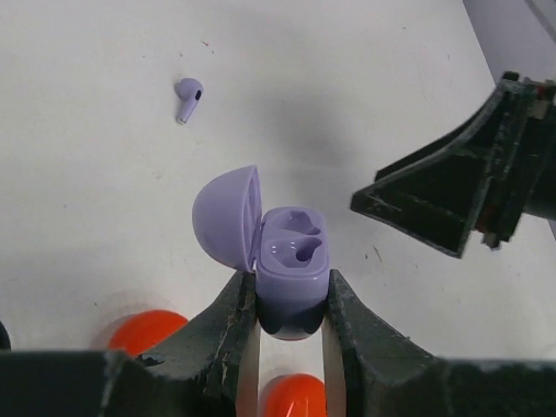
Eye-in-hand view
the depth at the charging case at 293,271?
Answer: 10.9 centimetres
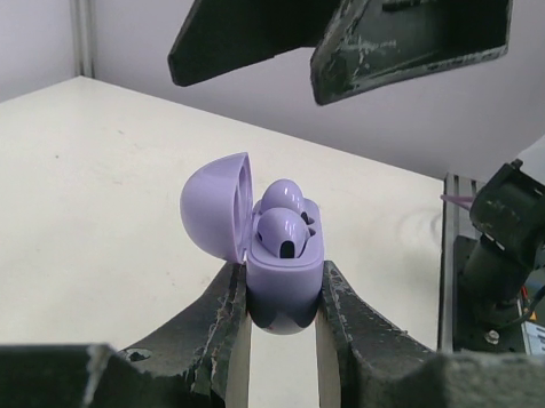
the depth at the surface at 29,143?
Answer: 62.8 centimetres
